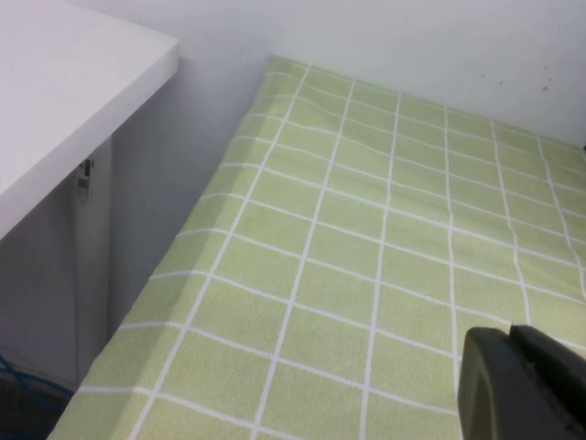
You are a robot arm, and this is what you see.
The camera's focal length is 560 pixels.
- Say the depth of the spot seen at column 54, row 100. (in centimeters) Format: JSON
- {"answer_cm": 45.4}
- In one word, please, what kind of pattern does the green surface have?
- Grid
- Compare the spot at column 326, row 325 with the spot at column 88, row 336: which one is closer to the camera? Format: JSON
- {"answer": "spot at column 326, row 325"}
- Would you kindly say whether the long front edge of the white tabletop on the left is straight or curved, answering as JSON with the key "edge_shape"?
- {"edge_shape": "straight"}
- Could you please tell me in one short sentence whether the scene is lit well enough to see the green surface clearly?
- Yes, the lighting is bright enough to see the green surface clearly.
